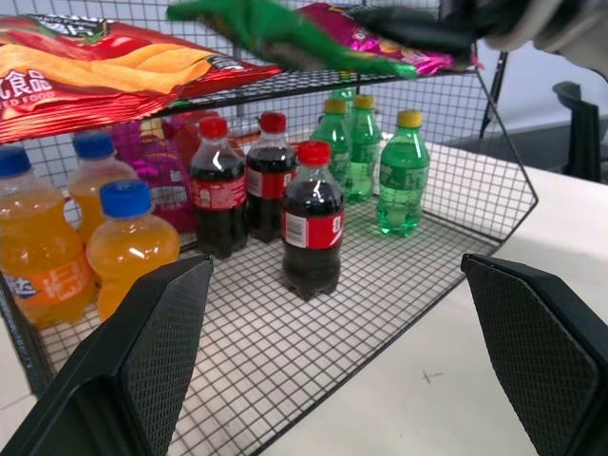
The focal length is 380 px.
Q: What distance is there between pixel (269, 406) and pixel (362, 345)?
Options: 96 mm | 151 mm
A: 96 mm
Q: From the camera's point of view, which is nearer: pixel (547, 252) or pixel (30, 314)?
Options: pixel (30, 314) | pixel (547, 252)
A: pixel (30, 314)
Q: For this image, determine the depth of pixel (543, 285).
Options: 116 mm | 74 mm | 182 mm | 285 mm
A: 74 mm
Q: depth from camera for pixel (362, 345)
Options: 88 mm | 623 mm | 324 mm | 169 mm
A: 324 mm
Q: how far away is pixel (269, 406) from the camera in this shot
Options: 273 mm | 559 mm | 65 mm | 133 mm
A: 273 mm
Q: Find the real distance, not the image one, between pixel (547, 252) and pixel (543, 285).
Options: 160 mm | 323 mm | 228 mm | 459 mm
A: 459 mm
Q: Camera distance of pixel (348, 263)?
Options: 780 mm | 428 mm | 234 mm
A: 428 mm
Q: What distance is pixel (95, 175) from the camera at?
Options: 161 mm | 311 mm | 601 mm
A: 311 mm
